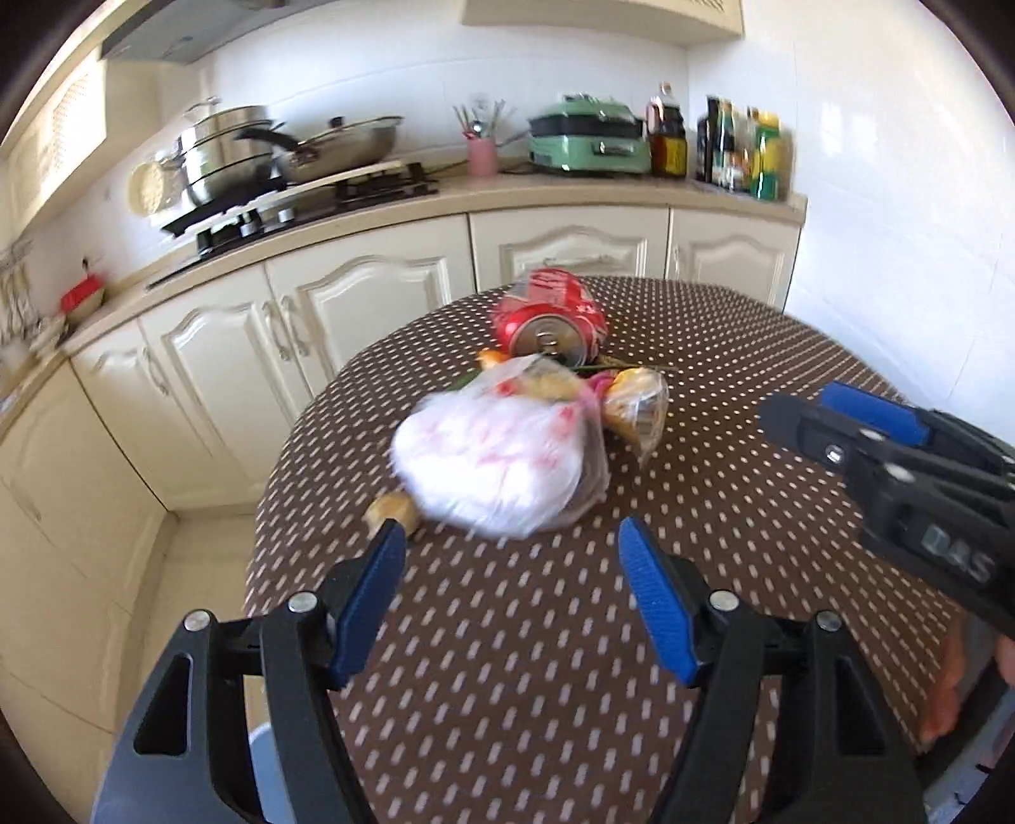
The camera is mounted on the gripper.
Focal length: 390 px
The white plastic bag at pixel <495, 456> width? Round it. 10 centimeters
